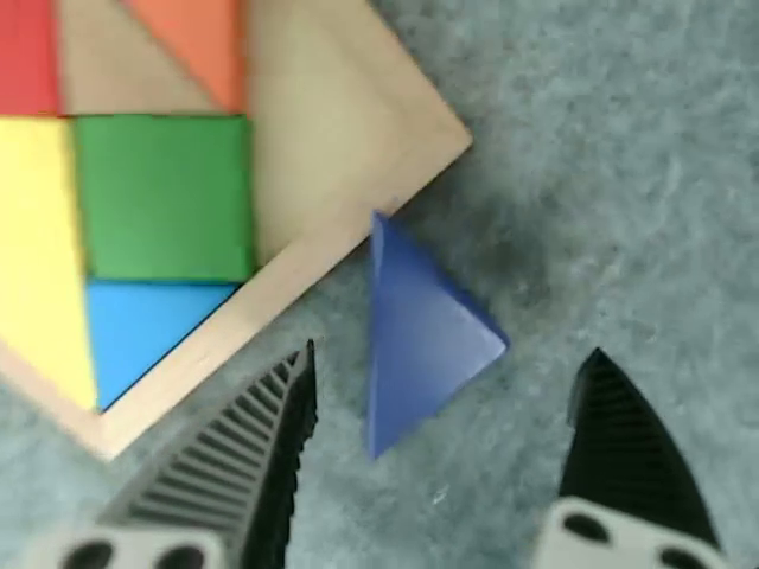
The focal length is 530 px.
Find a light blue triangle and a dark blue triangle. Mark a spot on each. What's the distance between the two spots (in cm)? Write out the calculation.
Light blue triangle: at (147, 332), depth ≈ 13.3 cm
Dark blue triangle: at (421, 332), depth ≈ 12.3 cm
Difference across the image ≈ 6.7 cm
Depth difference = 13.3 - 12.3 = 1.0 cm
Total distance = sqrt(difference across the image^2 + depth difference^2) = sqrt(6.7^2 + 1.0^2) = 6.8 cm
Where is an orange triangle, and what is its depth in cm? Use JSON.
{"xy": [196, 42], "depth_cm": 10.9}
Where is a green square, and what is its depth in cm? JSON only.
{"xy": [165, 196], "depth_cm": 12.0}
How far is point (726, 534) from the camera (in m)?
0.152
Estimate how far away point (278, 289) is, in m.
0.129
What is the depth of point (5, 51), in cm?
11.1
